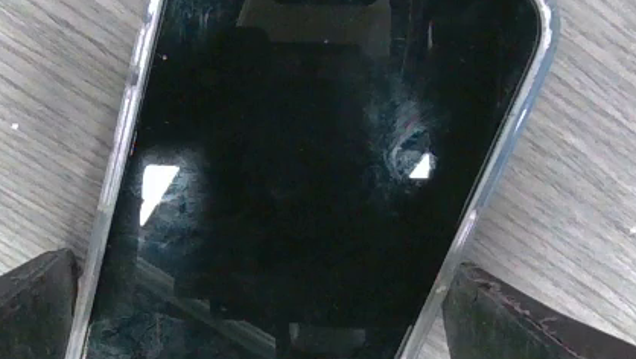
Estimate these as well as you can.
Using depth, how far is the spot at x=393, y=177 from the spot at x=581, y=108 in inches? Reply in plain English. The distance is about 1.7 inches.
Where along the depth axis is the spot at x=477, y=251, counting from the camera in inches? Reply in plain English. I'd say 6.0 inches.
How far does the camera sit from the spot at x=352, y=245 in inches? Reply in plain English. Maybe 5.5 inches.
